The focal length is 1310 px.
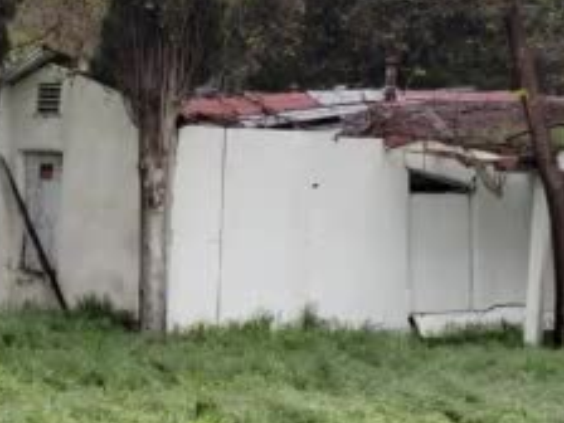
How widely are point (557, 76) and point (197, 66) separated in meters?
12.3

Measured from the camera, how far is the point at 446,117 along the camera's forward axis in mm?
14817

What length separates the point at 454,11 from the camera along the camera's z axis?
20.8m

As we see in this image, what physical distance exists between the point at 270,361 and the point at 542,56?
12298 mm

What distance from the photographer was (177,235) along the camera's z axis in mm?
12521

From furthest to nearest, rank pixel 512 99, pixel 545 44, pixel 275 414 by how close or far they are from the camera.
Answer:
1. pixel 545 44
2. pixel 512 99
3. pixel 275 414

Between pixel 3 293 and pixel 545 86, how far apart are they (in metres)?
12.3

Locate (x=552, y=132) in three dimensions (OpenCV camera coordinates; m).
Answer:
(2.99, -0.88, 14.61)

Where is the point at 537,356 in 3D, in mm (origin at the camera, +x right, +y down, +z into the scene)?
(2292, 1295, 11925)

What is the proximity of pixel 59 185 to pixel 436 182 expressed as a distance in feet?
13.3

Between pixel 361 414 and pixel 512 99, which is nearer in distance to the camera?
pixel 361 414

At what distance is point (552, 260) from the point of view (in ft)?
45.4

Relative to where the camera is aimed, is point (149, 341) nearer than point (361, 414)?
No

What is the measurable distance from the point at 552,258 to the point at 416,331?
1.59 metres

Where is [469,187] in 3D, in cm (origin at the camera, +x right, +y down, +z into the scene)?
(200, -26, 1409)

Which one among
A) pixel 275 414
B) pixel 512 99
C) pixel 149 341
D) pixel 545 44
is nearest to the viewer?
pixel 275 414

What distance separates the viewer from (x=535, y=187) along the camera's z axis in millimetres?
13700

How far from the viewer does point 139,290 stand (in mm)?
12392

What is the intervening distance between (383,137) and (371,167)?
0.42m

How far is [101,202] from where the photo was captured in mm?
13383

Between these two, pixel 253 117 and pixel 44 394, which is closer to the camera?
pixel 44 394

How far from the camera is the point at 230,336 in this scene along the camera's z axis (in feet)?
40.3

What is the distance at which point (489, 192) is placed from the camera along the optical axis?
14.2 metres
